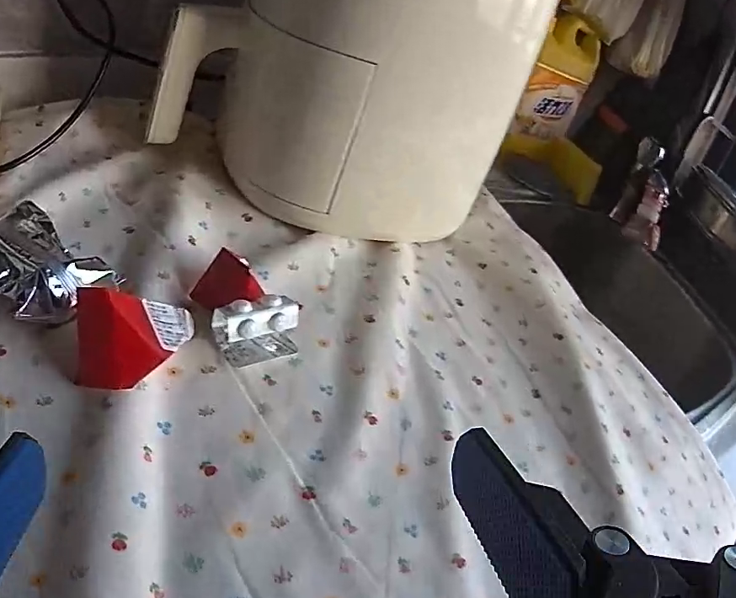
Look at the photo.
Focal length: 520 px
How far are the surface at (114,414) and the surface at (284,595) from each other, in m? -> 0.106 m.
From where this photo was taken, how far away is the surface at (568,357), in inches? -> 13.8 in.
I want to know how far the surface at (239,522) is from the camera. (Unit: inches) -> 7.7 in.
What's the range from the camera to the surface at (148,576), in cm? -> 16.2 cm.
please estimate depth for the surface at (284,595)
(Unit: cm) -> 18.1 cm.
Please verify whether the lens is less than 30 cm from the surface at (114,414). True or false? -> True.
